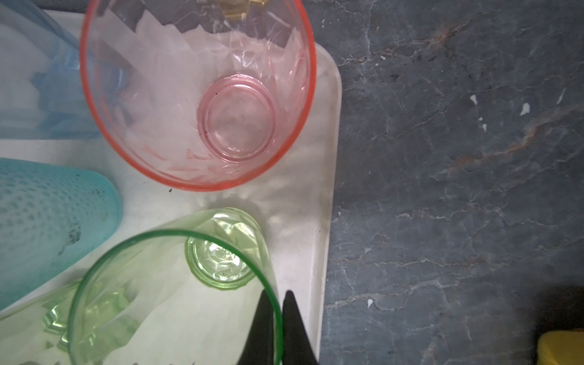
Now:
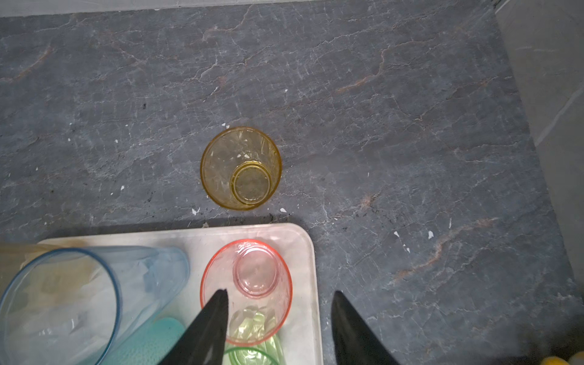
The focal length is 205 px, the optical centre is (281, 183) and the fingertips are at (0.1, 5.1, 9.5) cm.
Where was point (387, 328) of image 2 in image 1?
[423, 231]
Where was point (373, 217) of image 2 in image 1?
[445, 64]
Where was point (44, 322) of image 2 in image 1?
out of view
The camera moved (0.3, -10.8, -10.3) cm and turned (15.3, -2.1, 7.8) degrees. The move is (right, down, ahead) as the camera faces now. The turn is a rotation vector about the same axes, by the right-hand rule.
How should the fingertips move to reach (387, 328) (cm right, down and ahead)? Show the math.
Match in image 1: (423, 231)
Lens distortion: small
Without the rotation = (423, 231) rotated by (-15.3, 2.1, -7.8) degrees = (459, 272)
Shift in x = 459 − 387 = 72 px
Pixels from centre = 459 − 281 = 178 px
Depth = (focal length × move right − pixels from centre × move ahead) ÷ shift = (205 × 0.3 − 178 × (-10.3)) ÷ 72 = (61.5 − (-1833.4)) ÷ 72 = 1894.9 ÷ 72 = 26.3 cm
Right of the camera ≈ 13.7 cm
Down from the camera ≈ 17.5 cm
Offset = (right, down, depth) − fingertips = (13.7, 17.5, 26.3) − (0.1, 5.1, 9.5) = (13.6, 12.4, 16.8) cm
Between the fingers? no
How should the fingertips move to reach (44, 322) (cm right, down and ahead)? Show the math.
Match in image 1: out of view, so can't triangulate
Depth ≈ 15.6 cm
Right of the camera ≈ -18.1 cm
Down from the camera ≈ 10.0 cm
Offset = (right, down, depth) − fingertips = (-18.1, 10.0, 15.6) − (0.1, 5.1, 9.5) = (-18.2, 4.9, 6.1) cm
Between the fingers? no
